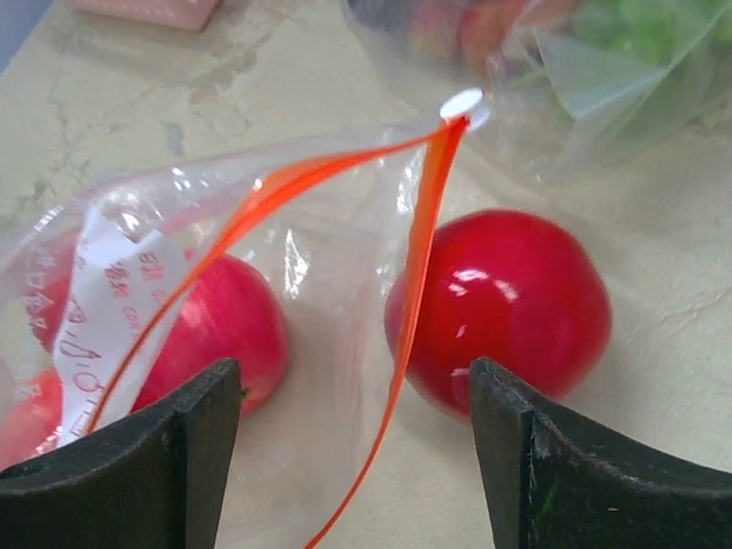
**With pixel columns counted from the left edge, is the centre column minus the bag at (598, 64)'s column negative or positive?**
Negative

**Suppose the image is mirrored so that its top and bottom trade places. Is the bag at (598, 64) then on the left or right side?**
Right

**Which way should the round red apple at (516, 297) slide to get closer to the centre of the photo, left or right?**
Left

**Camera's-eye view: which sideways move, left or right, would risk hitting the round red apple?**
Right

